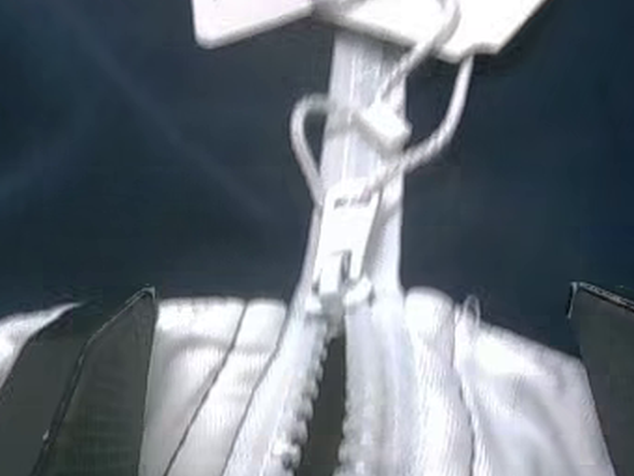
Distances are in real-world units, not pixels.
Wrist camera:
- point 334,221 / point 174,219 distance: 0.025 m
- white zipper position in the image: 344,252
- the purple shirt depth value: not found
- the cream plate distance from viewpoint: not in view
